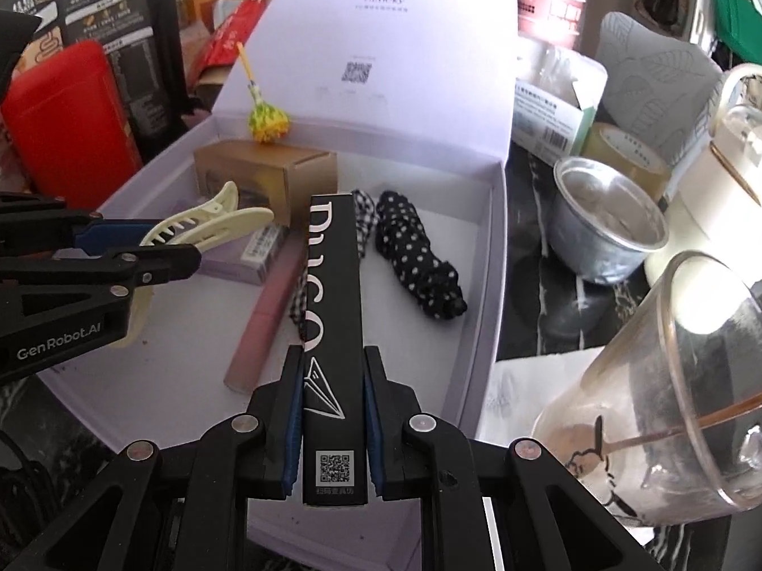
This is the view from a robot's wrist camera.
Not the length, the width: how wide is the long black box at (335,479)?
1.7 cm
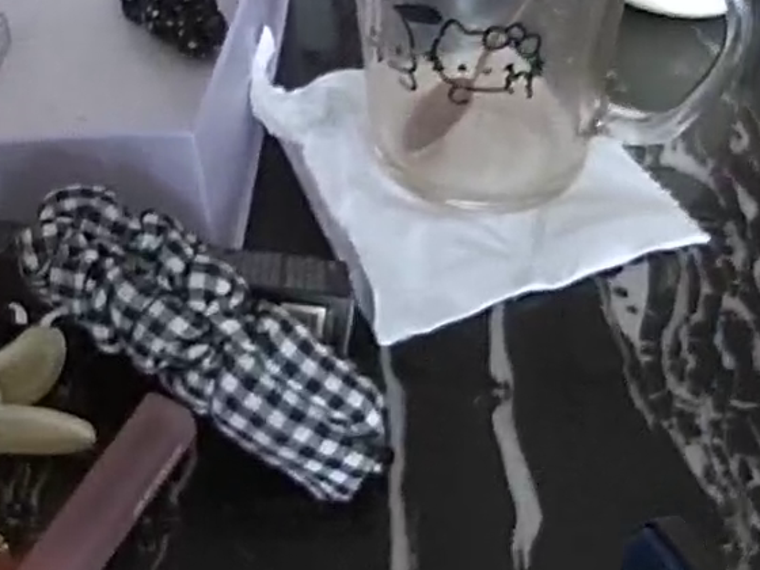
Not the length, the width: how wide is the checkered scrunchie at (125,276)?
2.7 cm
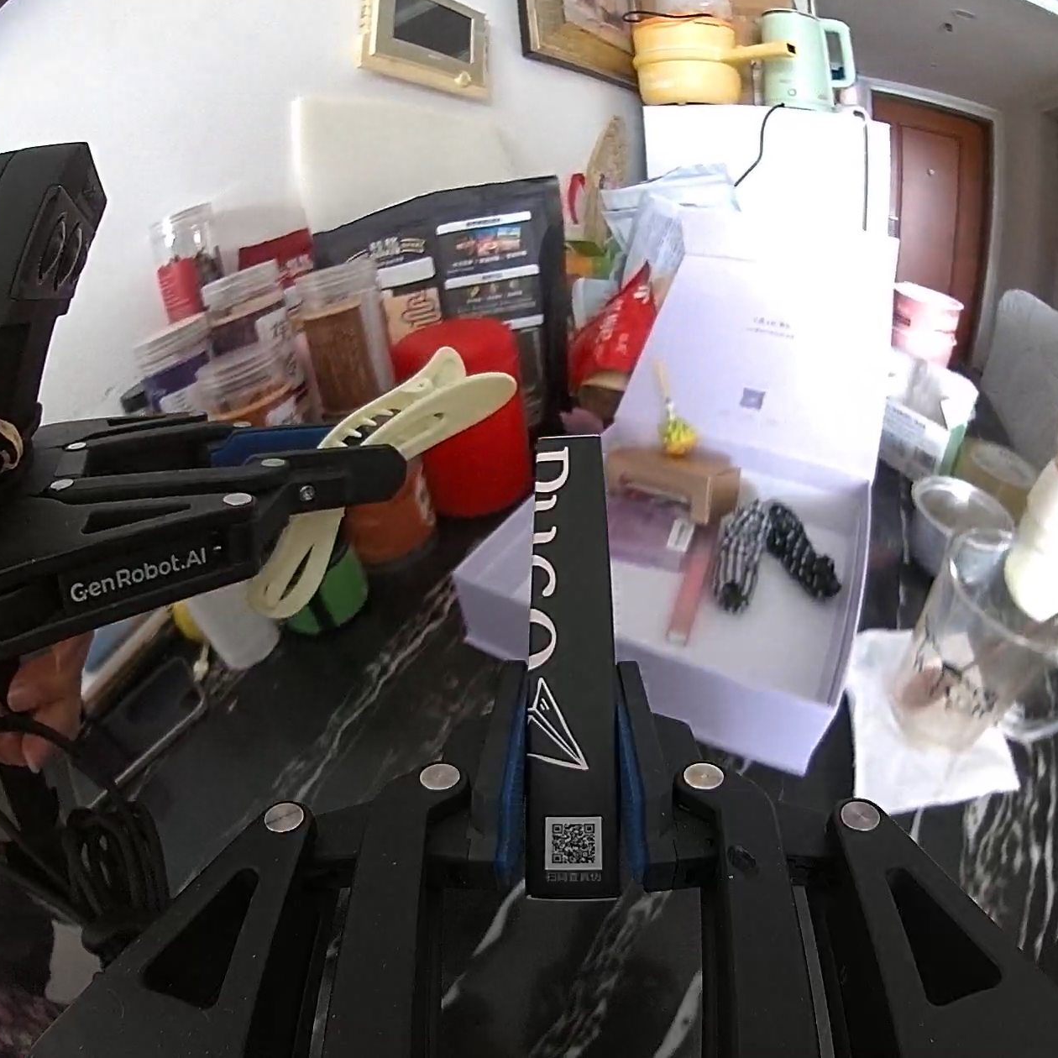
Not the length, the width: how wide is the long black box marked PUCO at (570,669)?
1.8 cm
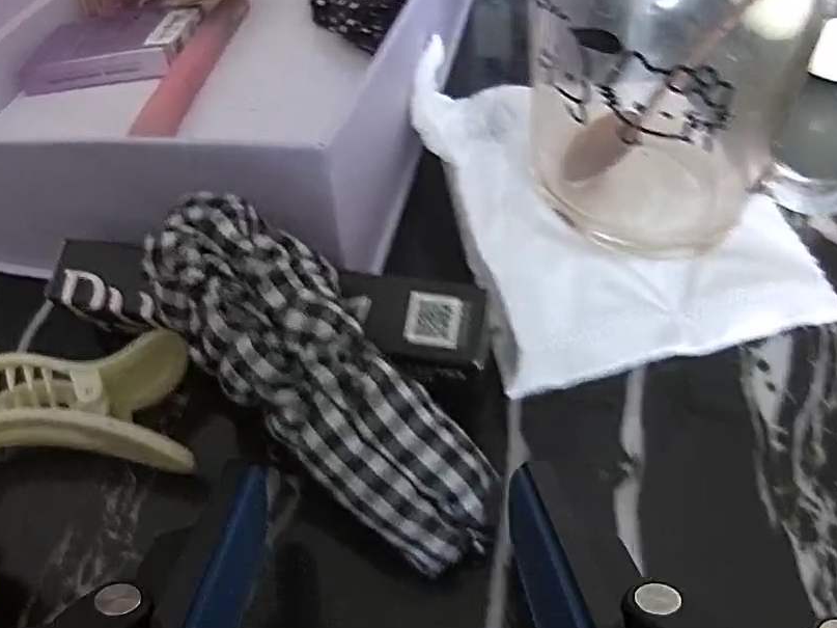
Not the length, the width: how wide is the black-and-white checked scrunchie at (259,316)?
2.7 cm
